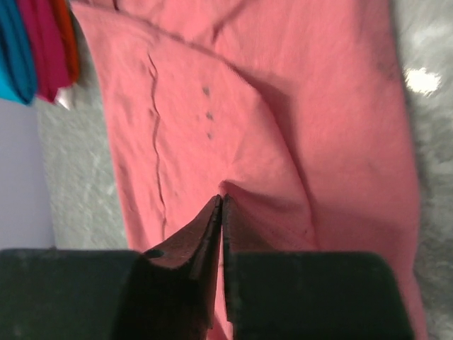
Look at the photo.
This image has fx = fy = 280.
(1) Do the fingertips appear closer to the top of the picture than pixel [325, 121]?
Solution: No
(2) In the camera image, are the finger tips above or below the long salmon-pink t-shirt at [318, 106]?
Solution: Below
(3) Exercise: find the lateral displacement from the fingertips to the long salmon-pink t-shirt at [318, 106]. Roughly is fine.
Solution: Right by 4 cm
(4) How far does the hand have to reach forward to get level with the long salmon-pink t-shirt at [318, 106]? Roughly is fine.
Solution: Around 2 cm
